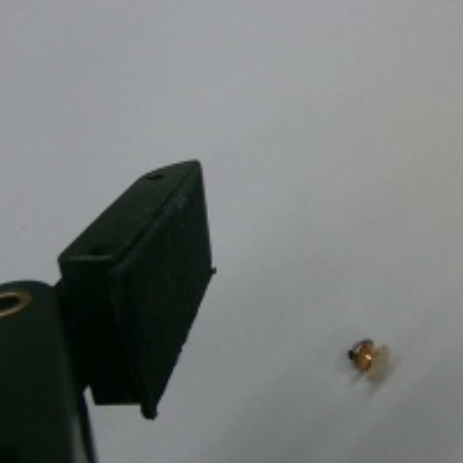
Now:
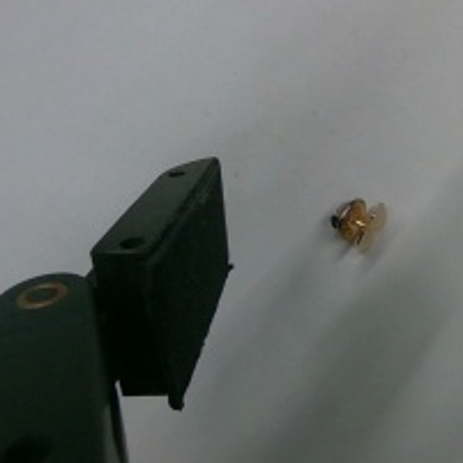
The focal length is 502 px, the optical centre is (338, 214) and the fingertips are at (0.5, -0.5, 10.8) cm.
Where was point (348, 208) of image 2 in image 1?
[361, 345]
